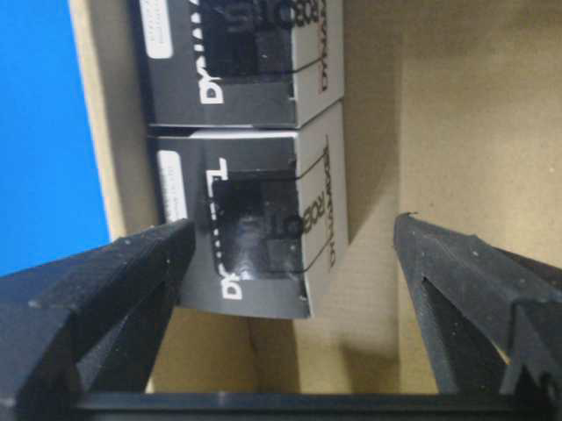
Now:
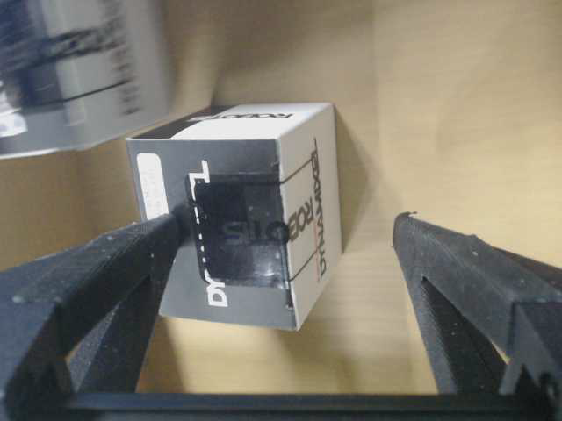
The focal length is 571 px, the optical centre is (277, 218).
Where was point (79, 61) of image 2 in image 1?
[311, 30]
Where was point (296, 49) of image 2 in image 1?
[542, 45]
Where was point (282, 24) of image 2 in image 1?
[532, 15]
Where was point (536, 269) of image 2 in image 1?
on the gripper
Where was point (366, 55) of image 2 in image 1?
out of view
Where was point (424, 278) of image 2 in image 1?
on the gripper
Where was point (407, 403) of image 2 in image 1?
on the gripper
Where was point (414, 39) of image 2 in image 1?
out of view
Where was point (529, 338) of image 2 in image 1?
on the gripper
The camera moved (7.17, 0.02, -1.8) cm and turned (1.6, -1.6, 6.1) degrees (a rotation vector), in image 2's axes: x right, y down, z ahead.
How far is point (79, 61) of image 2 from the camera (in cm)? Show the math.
Same point in image 1: (311, 30)
Lens distortion: small
Without the rotation = (311, 30) rotated by (-1.6, 1.6, -6.1) degrees = (307, 44)
Parallax in x = 307 - 79 = 228 px
Pixels from centre = 307 - 277 = 30 px
Depth = (focal length · move right - pixels from centre · move ahead) / parallax = (571 · 7.17 - 30 · (-1.8)) / 228 = (4094.07 - (-54)) / 228 = 4148.07 / 228 = 18.2 cm
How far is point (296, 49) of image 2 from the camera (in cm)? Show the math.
Same point in image 1: (542, 45)
Lens distortion: small
Without the rotation = (542, 45) rotated by (-1.6, 1.6, -6.1) degrees = (540, 32)
Parallax in x = 540 - 296 = 244 px
Pixels from centre = 540 - 277 = 263 px
Depth = (focal length · move right - pixels from centre · move ahead) / parallax = (571 · 7.17 - 263 · (-1.8)) / 244 = (4094.07 - (-473.4)) / 244 = 4567.47 / 244 = 18.7 cm
